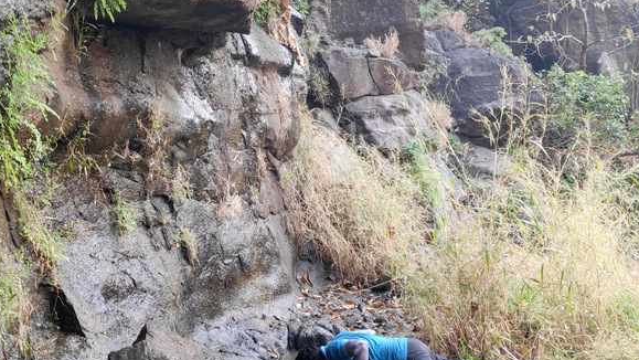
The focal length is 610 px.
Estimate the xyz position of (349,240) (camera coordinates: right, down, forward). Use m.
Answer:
(0.38, 0.81, 8.23)

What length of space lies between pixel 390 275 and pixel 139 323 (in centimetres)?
361

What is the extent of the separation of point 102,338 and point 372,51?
8540mm

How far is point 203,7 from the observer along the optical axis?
5507 mm

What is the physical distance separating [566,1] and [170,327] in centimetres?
1435

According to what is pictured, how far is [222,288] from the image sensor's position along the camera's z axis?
639 cm

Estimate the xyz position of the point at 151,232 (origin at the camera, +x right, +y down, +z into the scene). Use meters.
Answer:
(-1.58, 0.49, 5.60)

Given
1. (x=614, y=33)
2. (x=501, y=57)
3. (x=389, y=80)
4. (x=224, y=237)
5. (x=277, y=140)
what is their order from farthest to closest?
1. (x=614, y=33)
2. (x=501, y=57)
3. (x=389, y=80)
4. (x=277, y=140)
5. (x=224, y=237)

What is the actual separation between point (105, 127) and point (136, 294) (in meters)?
1.46

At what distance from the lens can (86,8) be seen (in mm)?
4885

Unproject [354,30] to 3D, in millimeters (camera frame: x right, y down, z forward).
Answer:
(649, -2883, 12254)

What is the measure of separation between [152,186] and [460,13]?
11.7m

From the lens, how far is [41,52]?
14.4 ft

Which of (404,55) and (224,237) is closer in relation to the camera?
(224,237)

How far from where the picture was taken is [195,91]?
20.8 feet

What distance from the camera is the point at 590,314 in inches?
205

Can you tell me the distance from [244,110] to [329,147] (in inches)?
86.1

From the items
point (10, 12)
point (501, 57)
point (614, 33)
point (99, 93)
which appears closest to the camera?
point (10, 12)

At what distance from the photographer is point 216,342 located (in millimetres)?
5728

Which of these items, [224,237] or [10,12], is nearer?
[10,12]

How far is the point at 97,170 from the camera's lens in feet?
16.8

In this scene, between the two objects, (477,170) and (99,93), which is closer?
(99,93)

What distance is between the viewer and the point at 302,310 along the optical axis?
23.3ft
